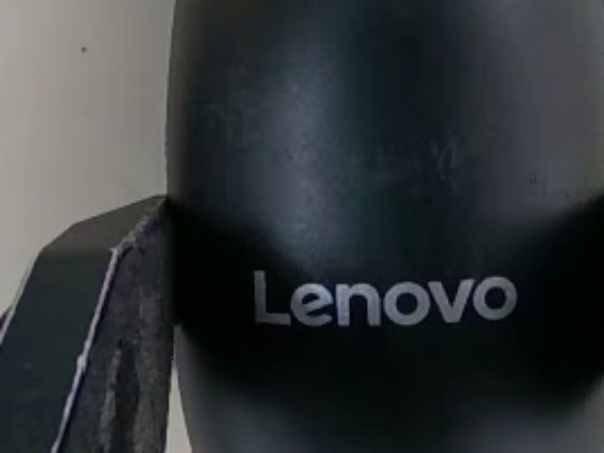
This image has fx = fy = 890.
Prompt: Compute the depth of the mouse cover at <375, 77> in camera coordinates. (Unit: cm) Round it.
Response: ~9 cm.

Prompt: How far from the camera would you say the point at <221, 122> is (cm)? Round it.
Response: ~9 cm.

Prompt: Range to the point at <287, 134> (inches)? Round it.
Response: ~4 in.

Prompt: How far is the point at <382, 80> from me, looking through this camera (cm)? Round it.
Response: ~9 cm.

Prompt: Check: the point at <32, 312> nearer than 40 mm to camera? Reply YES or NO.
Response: NO.

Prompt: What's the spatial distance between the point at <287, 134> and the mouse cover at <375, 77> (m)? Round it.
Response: ~0.01 m.

